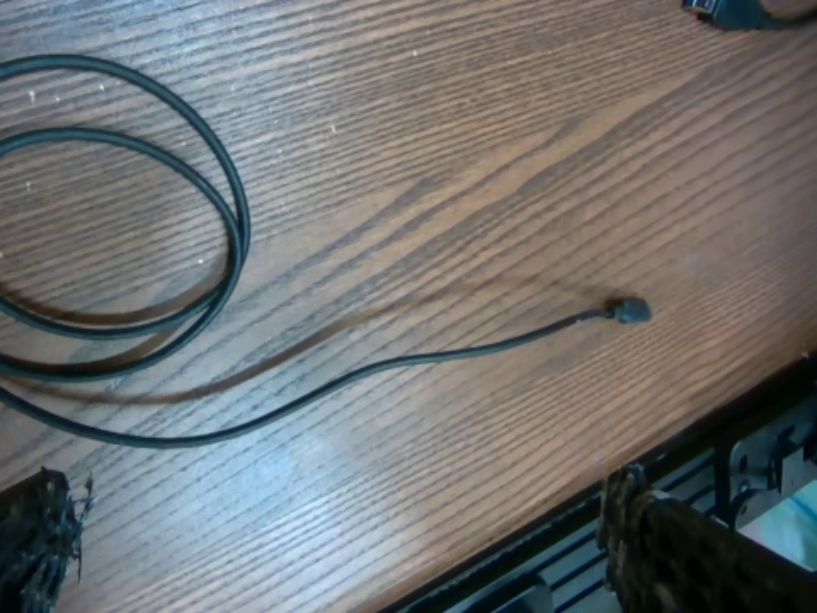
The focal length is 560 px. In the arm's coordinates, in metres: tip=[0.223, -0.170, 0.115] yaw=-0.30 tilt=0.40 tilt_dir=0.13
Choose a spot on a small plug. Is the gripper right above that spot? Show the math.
Small plug: at (630, 312)
Where the gripper would land: (226, 307)
Offset right in the picture ≈ 0.202 m
Offset up in the picture ≈ -0.022 m
Picture right, in the arm's axes = (cos(yaw), sin(yaw)) = (cos(-0.30), sin(-0.30)) = (0.955, -0.296)
Picture up, in the arm's axes = (-sin(yaw), cos(yaw)) = (0.296, 0.955)
Move = offset right × picture right + offset up × picture up = 0.202 × (0.955, -0.296) + (-0.022) × (0.296, 0.955) = (0.186, -0.081) m
Target = tip + move = (0.223, -0.170) + (0.186, -0.081) = (0.409, -0.251) m
Distance to move = √(0.186² + (-0.081)²) = 0.203 m
Lined up (within 0.02 m)? 0.203 ≥ 0.02, so no
